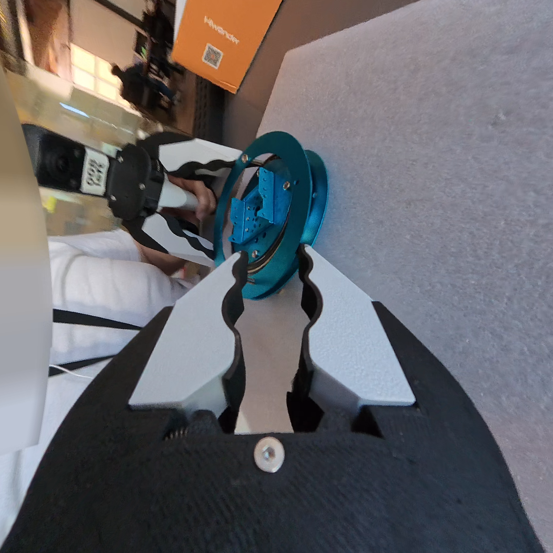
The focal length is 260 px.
Tell me how far into the scene the spot at (x=193, y=257) sits, measured from the camera. Around 0.243 m
Tell me how far into the scene the spot at (x=550, y=267) sits, measured from the camera. Around 0.079 m
Tell me how far into the scene the spot at (x=314, y=286) sits, measured from the camera. Around 0.102 m
Tell me how far into the scene the spot at (x=219, y=262) sits, measured from the camera. Around 0.230 m
